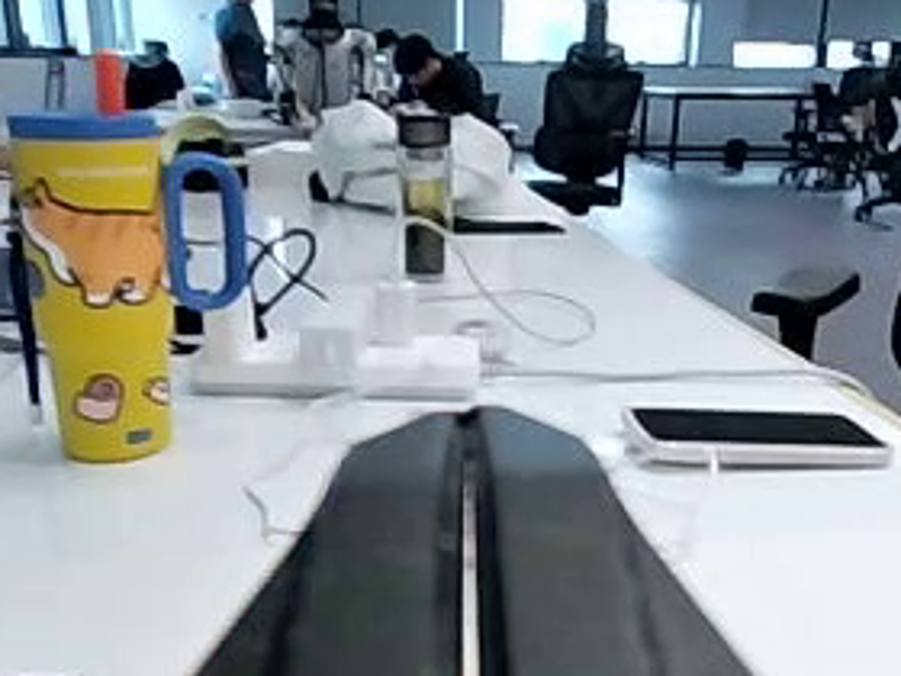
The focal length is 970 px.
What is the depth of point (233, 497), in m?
0.56
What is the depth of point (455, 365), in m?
0.74
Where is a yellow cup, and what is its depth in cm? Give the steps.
Location: (91, 178)
Opposite edges: (123, 118), (145, 455)
Size in the image = √((145 - 123)² + (455 - 118)²) = 338 px
Real size ≈ 20.5 cm
Depth = focal length · real size / size in the image = 970 · 20.5 / 338 = 58.8 cm
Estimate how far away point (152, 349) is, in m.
0.61
